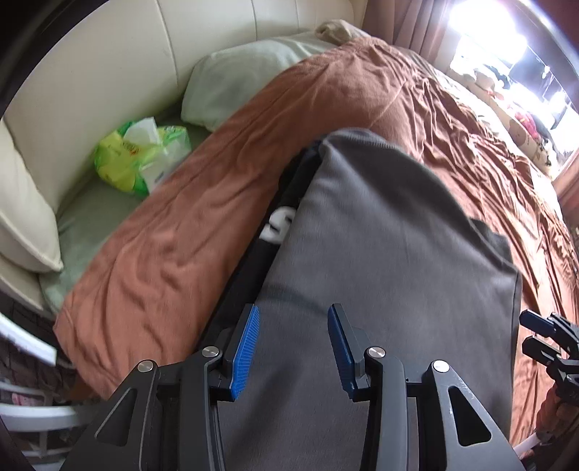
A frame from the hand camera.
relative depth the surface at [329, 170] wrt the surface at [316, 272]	3 centimetres
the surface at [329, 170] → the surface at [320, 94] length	14 centimetres
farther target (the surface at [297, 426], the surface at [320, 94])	The surface at [320, 94]
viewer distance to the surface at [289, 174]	22 centimetres
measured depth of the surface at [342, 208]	17 centimetres
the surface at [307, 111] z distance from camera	23 centimetres
